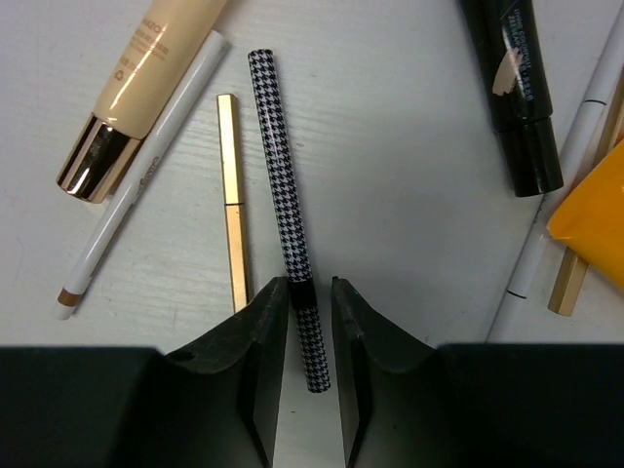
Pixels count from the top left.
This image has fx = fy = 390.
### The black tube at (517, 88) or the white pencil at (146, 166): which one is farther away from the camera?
the white pencil

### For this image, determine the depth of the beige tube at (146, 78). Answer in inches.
5.0 inches

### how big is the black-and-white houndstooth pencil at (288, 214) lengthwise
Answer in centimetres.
13.0 centimetres

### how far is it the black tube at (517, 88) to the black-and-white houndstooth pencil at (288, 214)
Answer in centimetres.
8.6 centimetres

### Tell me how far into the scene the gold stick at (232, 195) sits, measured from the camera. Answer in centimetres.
14.2 centimetres

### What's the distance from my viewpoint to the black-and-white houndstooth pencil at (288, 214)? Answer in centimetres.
14.0 centimetres

